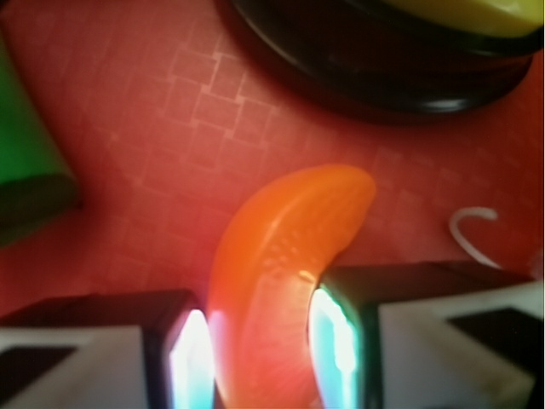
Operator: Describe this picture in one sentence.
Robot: A curved orange piece lies between two gripper fingers on a red surface, with a green object to the left and a yellow object on a round black base at the top right.
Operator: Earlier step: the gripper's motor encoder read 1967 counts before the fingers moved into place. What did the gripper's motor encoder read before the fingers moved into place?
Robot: The motor encoder read 1967 counts.
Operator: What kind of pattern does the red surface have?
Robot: A woven, basket-like pattern
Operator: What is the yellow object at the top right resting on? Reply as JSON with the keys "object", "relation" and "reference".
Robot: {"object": "yellow object", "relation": "on", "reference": "round black base"}
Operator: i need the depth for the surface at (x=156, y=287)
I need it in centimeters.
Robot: 6.2 cm
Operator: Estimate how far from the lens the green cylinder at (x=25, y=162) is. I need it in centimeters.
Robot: 4.3 cm
